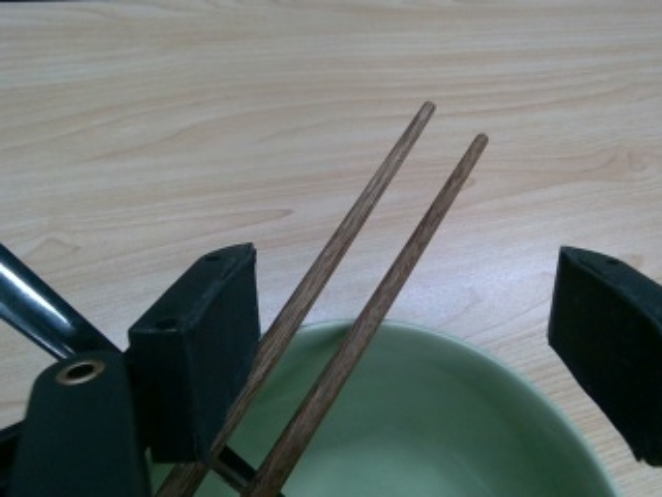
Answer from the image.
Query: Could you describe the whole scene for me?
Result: A pair of dark brown wooden chopsticks rests across a green bowl on a table with a light wood grain. The black jaws of a gripper reach in from the left and right, and a shiny black handle-like object is at the left edge.
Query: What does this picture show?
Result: It shows two wooden chopsticks and a green bowl on a pale wood-grain table, seen between the black jaws of a gripper.
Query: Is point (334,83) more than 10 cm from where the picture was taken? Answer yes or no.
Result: yes
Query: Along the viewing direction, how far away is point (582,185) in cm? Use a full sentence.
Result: From where the picture was taken, point (582,185) is about 23.7 cm away.
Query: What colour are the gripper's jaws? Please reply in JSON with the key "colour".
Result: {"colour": "black"}
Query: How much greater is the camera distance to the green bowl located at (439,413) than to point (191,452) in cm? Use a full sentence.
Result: With point (191,452) set to zero depth, the green bowl located at (439,413) sits at 6.0 cm.
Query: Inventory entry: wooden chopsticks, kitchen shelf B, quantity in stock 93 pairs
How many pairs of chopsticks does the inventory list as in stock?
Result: The inventory lists 93 pairs in stock.
